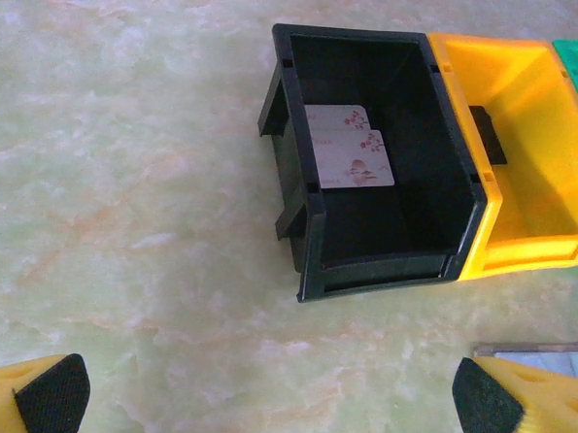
> Compute the distance from the fingertips to the black bin near (384,223). Report lengths in mm.
~233 mm.
